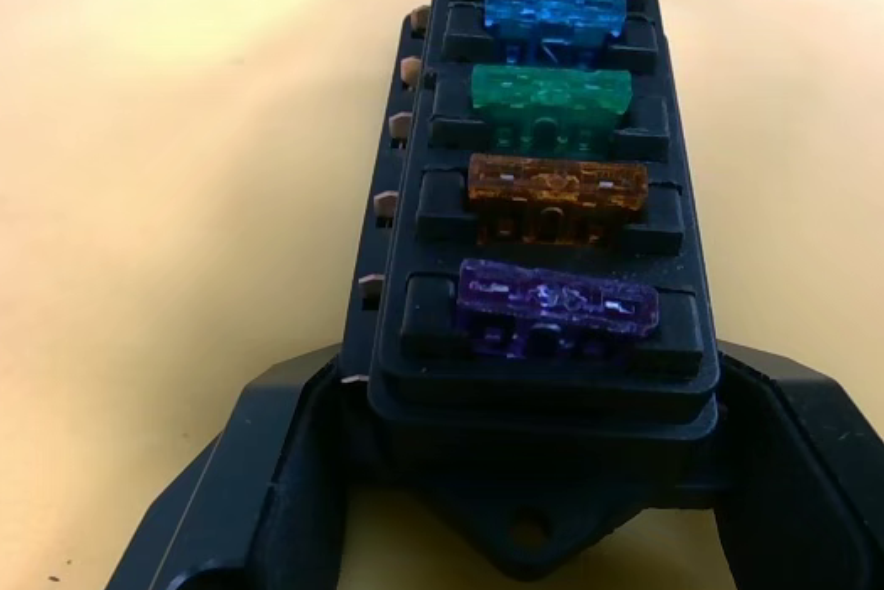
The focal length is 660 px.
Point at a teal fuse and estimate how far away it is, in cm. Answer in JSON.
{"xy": [544, 110], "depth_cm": 9.2}
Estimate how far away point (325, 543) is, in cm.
7.4
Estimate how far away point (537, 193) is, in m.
0.079
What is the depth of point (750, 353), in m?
0.082
